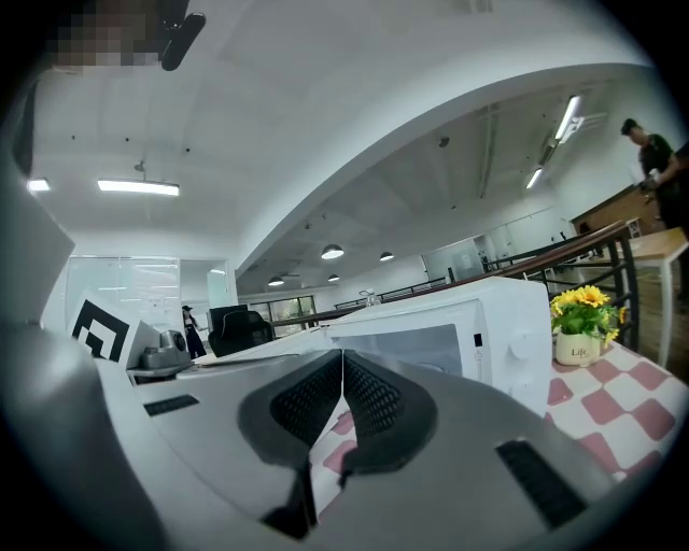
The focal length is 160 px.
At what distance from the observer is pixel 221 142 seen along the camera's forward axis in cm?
169.9

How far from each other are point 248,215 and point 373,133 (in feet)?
7.889

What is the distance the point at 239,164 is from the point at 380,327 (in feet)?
10.964

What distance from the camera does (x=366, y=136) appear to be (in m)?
1.106

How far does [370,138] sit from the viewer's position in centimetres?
107.7

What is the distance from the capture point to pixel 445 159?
2769 millimetres

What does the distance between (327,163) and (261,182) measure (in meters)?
1.542

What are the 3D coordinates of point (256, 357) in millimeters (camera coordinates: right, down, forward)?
(-155, 150, 242)

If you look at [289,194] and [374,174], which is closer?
[289,194]

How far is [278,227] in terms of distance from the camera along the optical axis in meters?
1.964

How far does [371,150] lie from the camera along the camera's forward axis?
112.2 centimetres

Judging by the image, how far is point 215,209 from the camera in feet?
9.098

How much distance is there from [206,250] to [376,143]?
336.9cm

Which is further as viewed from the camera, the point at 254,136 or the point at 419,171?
the point at 419,171

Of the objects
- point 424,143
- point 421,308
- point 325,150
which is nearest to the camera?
point 421,308

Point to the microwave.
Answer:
(453,338)

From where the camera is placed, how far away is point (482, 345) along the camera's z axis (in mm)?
201

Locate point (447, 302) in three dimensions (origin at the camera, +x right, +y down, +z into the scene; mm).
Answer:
(170, 53, 245)
